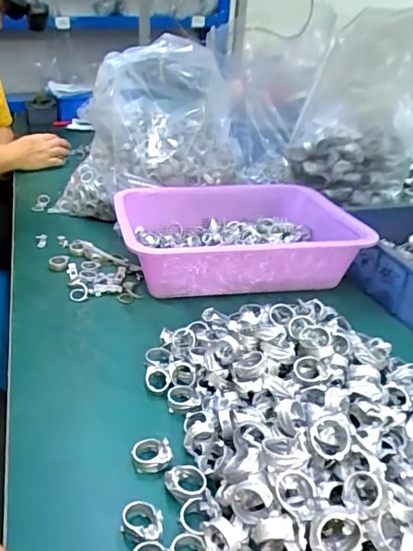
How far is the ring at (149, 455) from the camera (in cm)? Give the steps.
Opposite edges: (130, 455), (173, 455)
Actual size ≈ 3.2 cm
Apparent size = 173 - 130 = 43 px
Focal length ≈ 470 px
Distance = focal length · actual size / apparent size = 470 · 3.2 / 43 = 35.0 cm
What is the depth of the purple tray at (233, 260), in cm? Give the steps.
Opposite edges: (125, 244), (374, 230)
Actual size ≈ 34.6 cm
Apparent size = √((374 - 125)² + (244 - 230)²) = 249 px
Distance = focal length · actual size / apparent size = 470 · 34.6 / 249 = 65.3 cm
